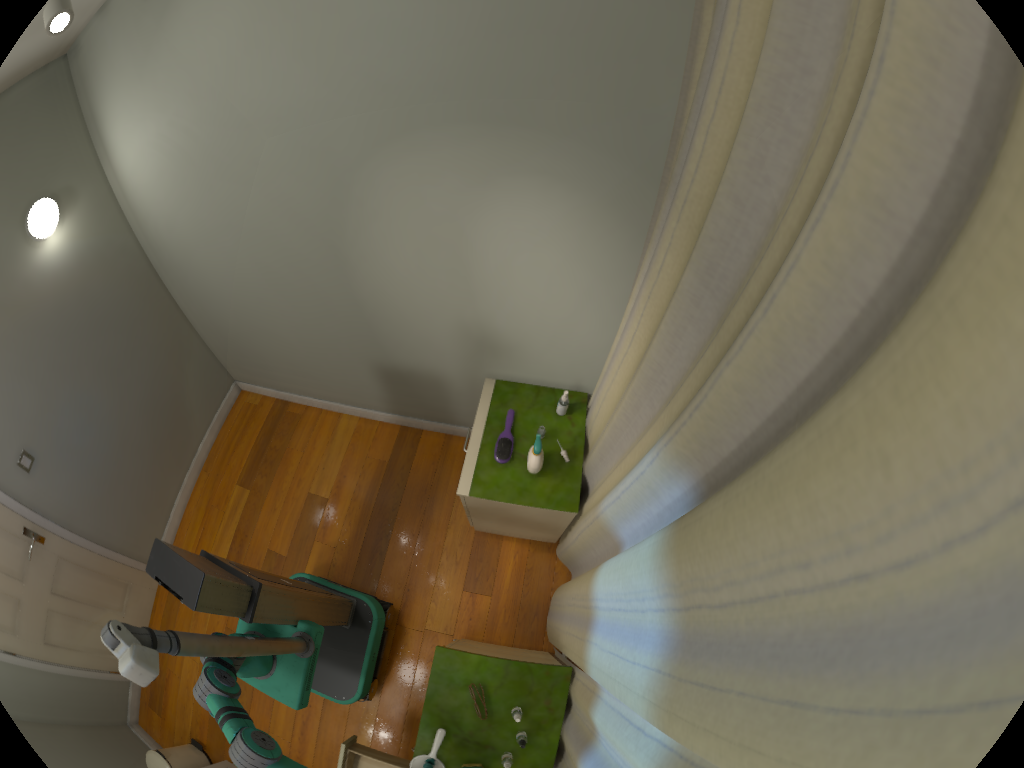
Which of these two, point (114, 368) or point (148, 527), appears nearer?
point (114, 368)

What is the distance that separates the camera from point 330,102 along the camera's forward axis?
2.193ft

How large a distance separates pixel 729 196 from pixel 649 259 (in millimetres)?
433

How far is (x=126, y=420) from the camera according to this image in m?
1.173

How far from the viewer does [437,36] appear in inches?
20.98

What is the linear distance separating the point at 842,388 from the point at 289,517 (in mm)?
2246

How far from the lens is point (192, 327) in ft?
5.348

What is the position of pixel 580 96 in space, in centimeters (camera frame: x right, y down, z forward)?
(15.3, -64.3, 62.5)

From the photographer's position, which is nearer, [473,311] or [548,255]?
[548,255]

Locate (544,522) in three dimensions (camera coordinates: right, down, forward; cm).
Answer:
(13.0, 55.6, 138.2)

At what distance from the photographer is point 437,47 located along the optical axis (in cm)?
55.6

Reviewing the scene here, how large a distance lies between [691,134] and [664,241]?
0.226 meters

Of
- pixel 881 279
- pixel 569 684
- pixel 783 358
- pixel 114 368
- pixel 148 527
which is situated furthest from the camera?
pixel 148 527

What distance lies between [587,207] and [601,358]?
24.18 inches

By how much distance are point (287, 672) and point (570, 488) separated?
1.180 m

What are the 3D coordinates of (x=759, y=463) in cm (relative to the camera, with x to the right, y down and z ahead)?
(23.2, 7.5, 28.0)

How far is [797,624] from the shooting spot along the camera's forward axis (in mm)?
180

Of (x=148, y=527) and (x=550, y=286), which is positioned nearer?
(x=550, y=286)

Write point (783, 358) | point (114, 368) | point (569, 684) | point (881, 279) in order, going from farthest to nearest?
point (114, 368), point (569, 684), point (783, 358), point (881, 279)

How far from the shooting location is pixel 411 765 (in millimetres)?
662

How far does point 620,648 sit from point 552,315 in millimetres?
991

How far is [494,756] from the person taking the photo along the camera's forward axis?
2.336 ft

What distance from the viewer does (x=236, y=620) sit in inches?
50.64
